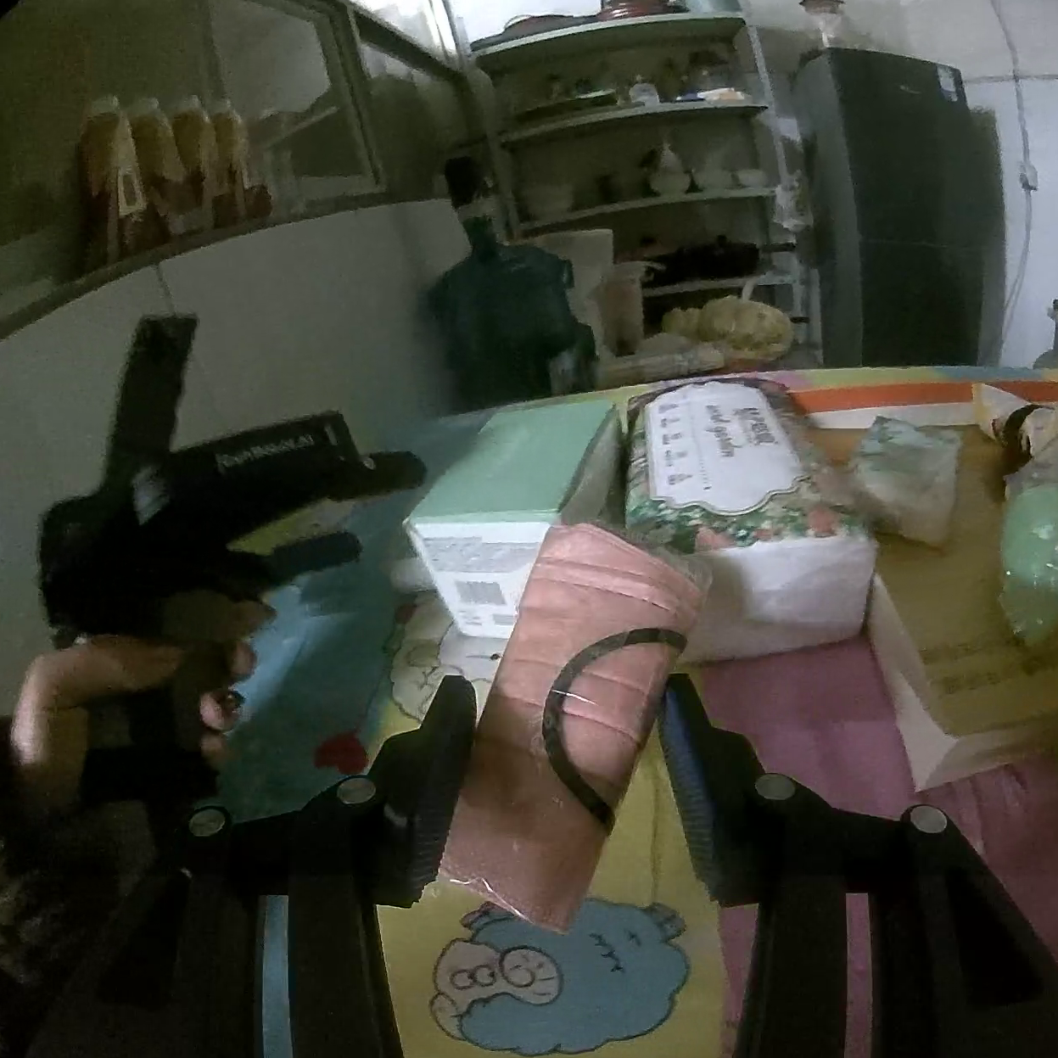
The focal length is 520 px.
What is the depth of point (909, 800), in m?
0.125
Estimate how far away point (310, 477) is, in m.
0.175
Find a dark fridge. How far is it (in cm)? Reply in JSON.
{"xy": [895, 201], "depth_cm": 122.9}
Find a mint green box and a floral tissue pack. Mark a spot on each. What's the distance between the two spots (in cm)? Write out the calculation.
Mint green box: pixel (514, 500), depth ~ 18.3 cm
Floral tissue pack: pixel (725, 490), depth ~ 17.2 cm
Gap across the image ~ 7.3 cm
Depth gap = 18.3 - 17.2 = 1.1 cm
Straight-line distance = sqrt(gap across the image**2 + depth gap**2) = sqrt(7.3**2 + 1.1**2) = 7.4 cm
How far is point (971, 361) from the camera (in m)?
1.579
